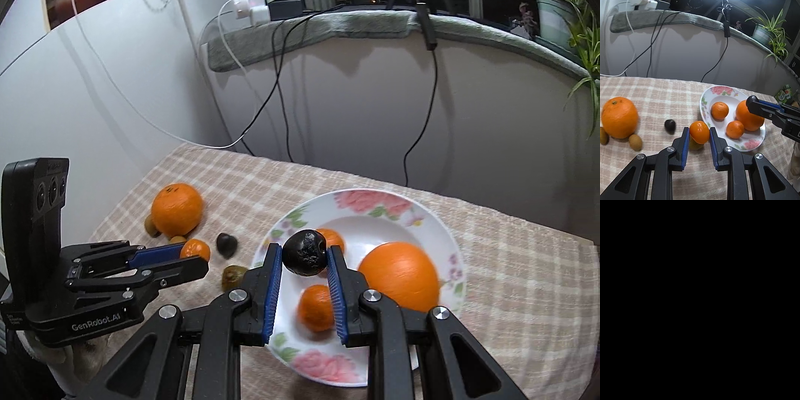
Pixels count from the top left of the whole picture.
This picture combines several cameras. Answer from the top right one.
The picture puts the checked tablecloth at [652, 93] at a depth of 22.1 cm.
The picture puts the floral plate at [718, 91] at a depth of 25.8 cm.
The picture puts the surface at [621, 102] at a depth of 12.5 cm.
